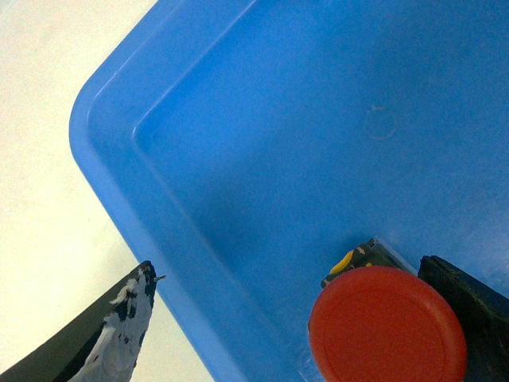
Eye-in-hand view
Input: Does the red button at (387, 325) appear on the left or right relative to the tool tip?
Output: right
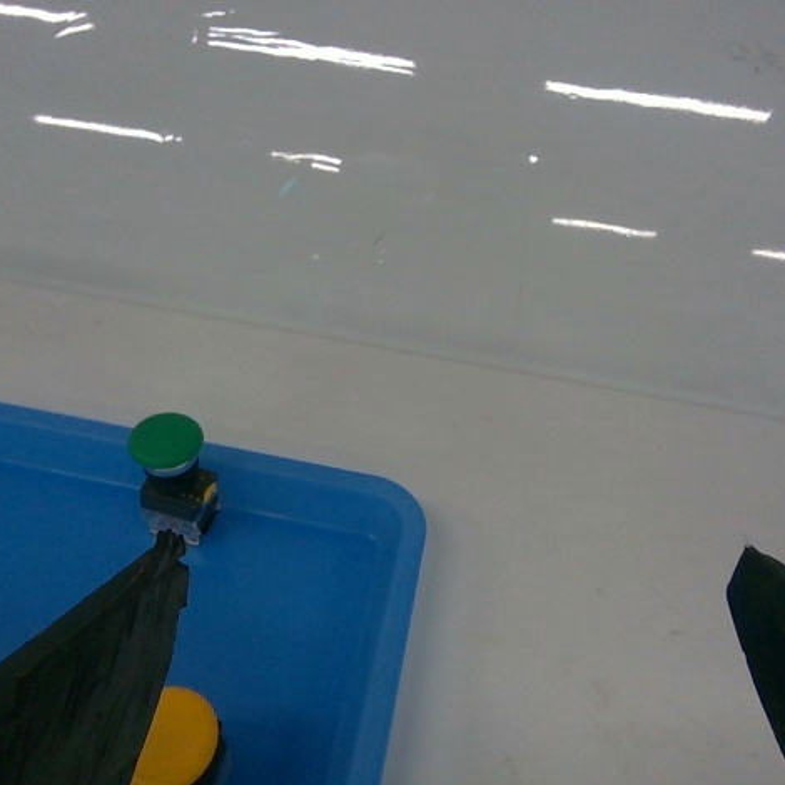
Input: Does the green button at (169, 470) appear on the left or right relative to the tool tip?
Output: left
